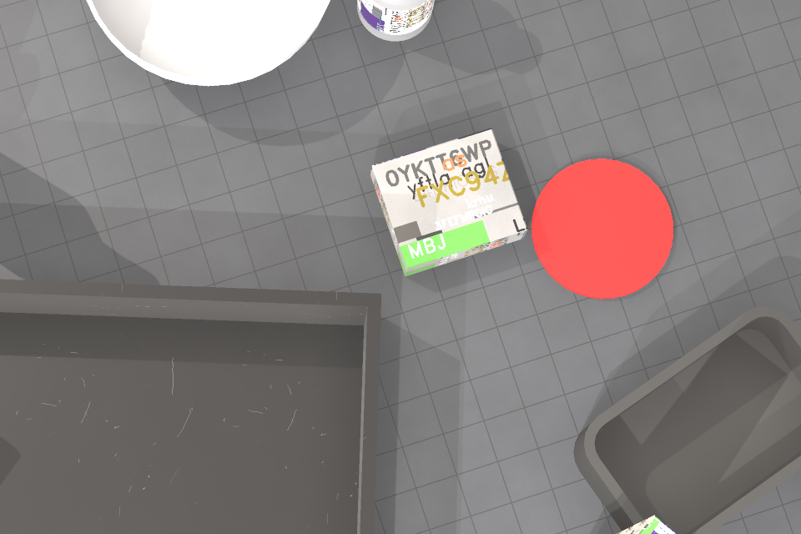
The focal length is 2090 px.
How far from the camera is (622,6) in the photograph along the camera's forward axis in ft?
4.78

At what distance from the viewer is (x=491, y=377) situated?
1.40 m

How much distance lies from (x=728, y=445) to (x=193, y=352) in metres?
0.36

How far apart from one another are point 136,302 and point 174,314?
1.74 inches

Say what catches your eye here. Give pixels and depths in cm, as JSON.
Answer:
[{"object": "box", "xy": [448, 202], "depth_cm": 139.3}]

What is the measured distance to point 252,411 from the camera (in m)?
1.39

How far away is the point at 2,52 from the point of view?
1.43 metres

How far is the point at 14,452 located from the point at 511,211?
36.5 centimetres

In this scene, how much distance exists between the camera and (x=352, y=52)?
1.44m

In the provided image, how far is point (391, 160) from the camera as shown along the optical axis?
1397mm

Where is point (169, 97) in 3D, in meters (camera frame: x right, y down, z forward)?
(-0.158, -0.116, 1.429)

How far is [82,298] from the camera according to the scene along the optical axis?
133.1 centimetres

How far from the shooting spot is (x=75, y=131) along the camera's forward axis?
142.1 centimetres

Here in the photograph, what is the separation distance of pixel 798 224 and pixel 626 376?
0.16 metres

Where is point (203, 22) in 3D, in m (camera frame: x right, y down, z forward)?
(-0.136, -0.168, 1.436)
